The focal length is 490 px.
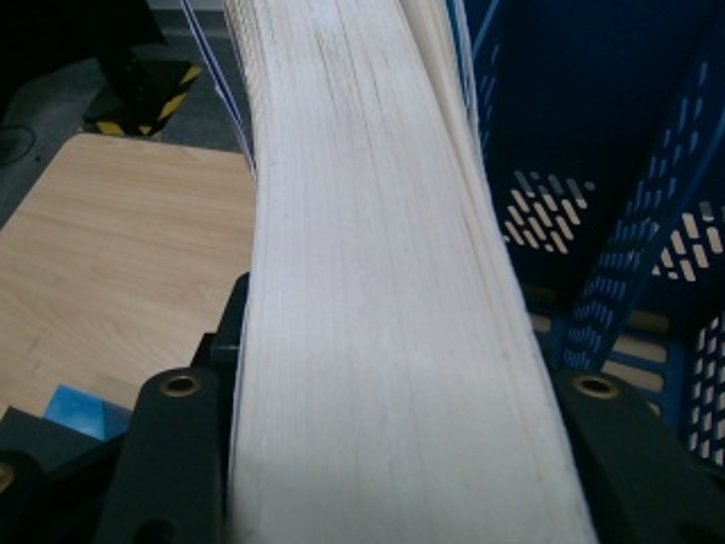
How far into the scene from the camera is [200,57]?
1.659 m

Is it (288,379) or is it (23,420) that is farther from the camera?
(23,420)

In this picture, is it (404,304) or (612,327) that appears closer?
(404,304)

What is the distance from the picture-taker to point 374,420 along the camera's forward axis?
0.069 metres

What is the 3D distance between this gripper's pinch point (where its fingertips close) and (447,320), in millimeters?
37

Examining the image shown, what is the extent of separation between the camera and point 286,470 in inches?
2.54

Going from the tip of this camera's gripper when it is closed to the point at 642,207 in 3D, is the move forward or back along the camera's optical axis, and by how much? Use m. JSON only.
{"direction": "forward", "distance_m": 0.141}

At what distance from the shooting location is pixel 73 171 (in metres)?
0.596

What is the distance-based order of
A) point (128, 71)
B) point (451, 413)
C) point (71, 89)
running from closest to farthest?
point (451, 413)
point (128, 71)
point (71, 89)

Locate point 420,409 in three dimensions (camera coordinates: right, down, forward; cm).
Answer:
(0.8, 1.9, 7.1)

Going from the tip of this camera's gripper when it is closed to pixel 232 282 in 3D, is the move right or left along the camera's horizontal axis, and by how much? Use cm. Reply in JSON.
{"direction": "left", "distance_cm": 12.8}

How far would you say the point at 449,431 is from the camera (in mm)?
69

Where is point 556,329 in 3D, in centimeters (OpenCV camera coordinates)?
(15.4, 4.6, 41.1)

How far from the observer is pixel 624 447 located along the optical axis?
0.064 meters

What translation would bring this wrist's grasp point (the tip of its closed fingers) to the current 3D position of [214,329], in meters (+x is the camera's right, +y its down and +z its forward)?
(-0.139, 0.047, 0.344)

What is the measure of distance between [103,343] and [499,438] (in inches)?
19.23

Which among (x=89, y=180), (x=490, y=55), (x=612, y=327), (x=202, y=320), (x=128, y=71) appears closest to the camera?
(x=490, y=55)

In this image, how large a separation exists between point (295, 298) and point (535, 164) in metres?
0.277

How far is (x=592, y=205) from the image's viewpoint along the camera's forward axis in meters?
0.332

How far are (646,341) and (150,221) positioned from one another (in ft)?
1.611

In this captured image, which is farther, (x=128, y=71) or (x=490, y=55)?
(x=128, y=71)

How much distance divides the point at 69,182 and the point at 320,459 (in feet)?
2.139

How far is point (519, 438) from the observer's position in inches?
2.67

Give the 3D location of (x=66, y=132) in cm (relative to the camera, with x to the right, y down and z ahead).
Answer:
(-100.7, -47.6, 157.3)

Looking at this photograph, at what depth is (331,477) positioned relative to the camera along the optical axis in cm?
6.5

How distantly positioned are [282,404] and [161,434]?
1.7 centimetres

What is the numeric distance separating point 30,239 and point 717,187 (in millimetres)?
646
